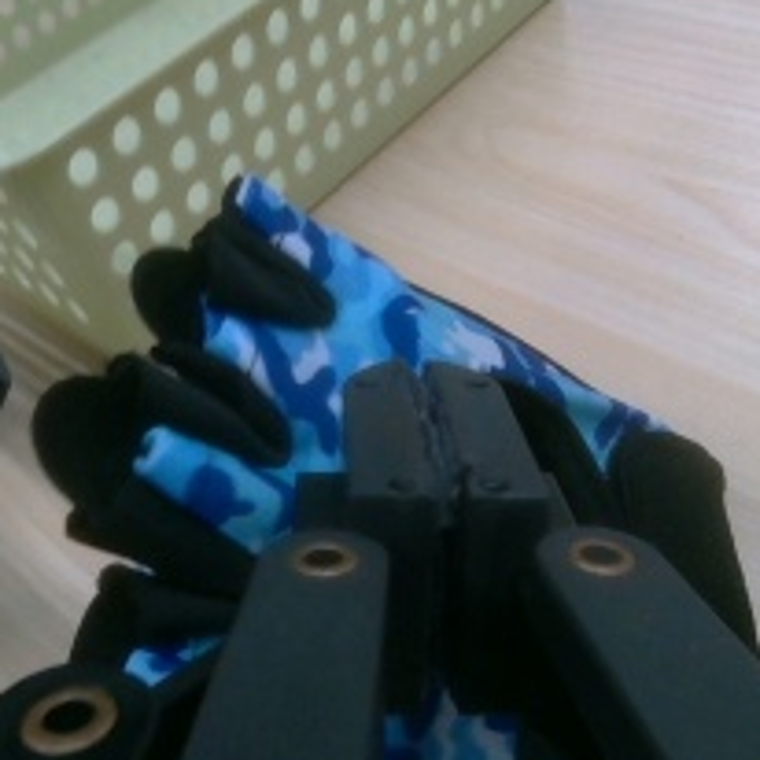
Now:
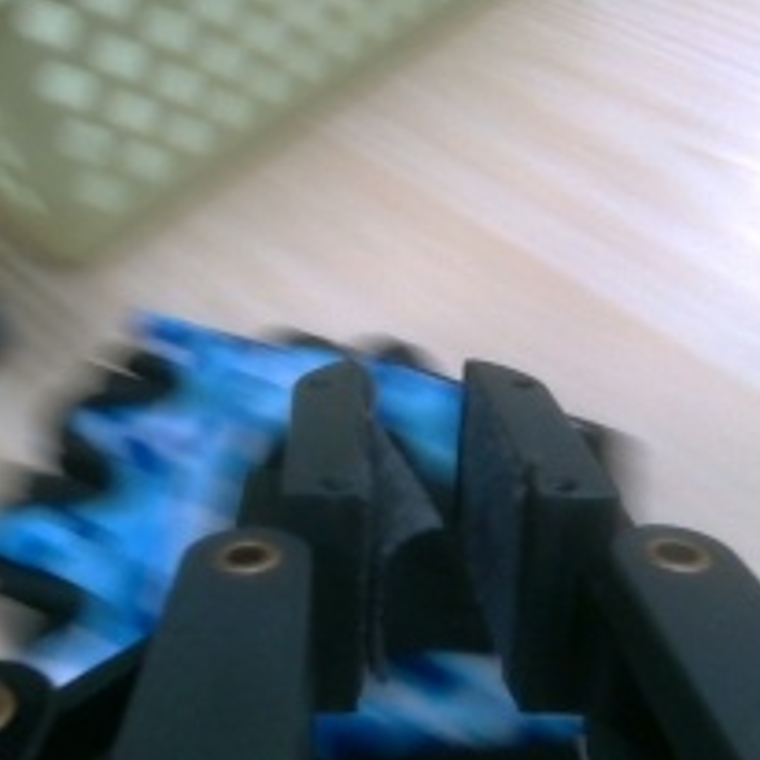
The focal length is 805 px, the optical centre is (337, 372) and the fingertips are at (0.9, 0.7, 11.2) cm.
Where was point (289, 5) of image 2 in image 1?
[281, 115]
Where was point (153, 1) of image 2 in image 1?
[168, 134]
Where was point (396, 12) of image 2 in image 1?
[373, 102]
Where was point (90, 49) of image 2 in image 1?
[121, 183]
